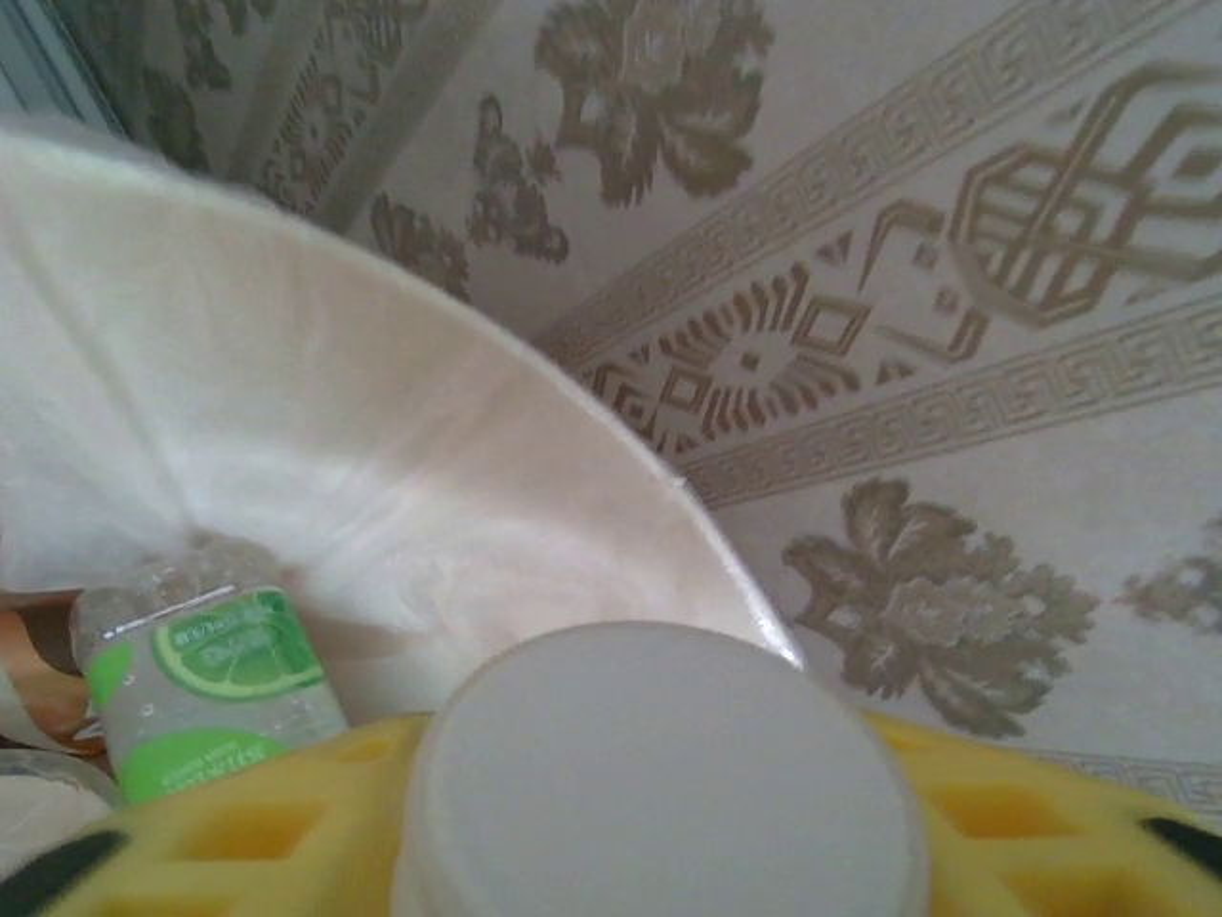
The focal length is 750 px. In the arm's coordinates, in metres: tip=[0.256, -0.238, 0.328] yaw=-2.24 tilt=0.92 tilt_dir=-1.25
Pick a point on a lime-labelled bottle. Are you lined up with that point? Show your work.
Lime-labelled bottle: at (201, 690)
Where the gripper would land if it went straight down: (626, 742)
Offset right in the picture ≈ -0.028 m
Offset up in the picture ≈ 0.007 m
Picture right, in the arm's axes = (cos(yaw), sin(yaw)) = (cos(-2.24), sin(-2.24)) = (-0.620, -0.784)
Picture up, in the arm's axes = (-sin(yaw), cos(yaw)) = (0.784, -0.620)
Move = offset right × picture right + offset up × picture up = -0.028 × (-0.620, -0.784) + 0.007 × (0.784, -0.620) = (0.023, 0.018) m
Goal = tip + move = (0.256, -0.238) + (0.023, 0.018) = (0.279, -0.220) m
Distance to move = √(0.023² + 0.018²) = 0.029 m
Lined up (within 0.02 m)? 0.029 ≥ 0.02, so no
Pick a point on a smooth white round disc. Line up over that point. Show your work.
Smooth white round disc: at (659, 747)
Where the gripper would land if it went straight down: (626, 742)
Offset right in the picture ≈ -0.014 m (as if seen from straight overhead; perspective puts the point's pixel right of the landing spot)
Offset up in the picture ≈ 0.002 m
Picture right, in the arm's axes = (cos(yaw), sin(yaw)) = (cos(-2.24), sin(-2.24)) = (-0.620, -0.784)
Picture up, in the arm's axes = (-sin(yaw), cos(yaw)) = (0.784, -0.620)
Move = offset right × picture right + offset up × picture up = -0.014 × (-0.620, -0.784) + 0.002 × (0.784, -0.620) = (0.010, 0.010) m
Goal = tip + move = (0.256, -0.238) + (0.010, 0.010) = (0.266, -0.228) m
Distance to move = √(0.010² + 0.010²) = 0.014 m
Lined up before the move (within 0.02 m)? 0.014 < 0.02, so yes
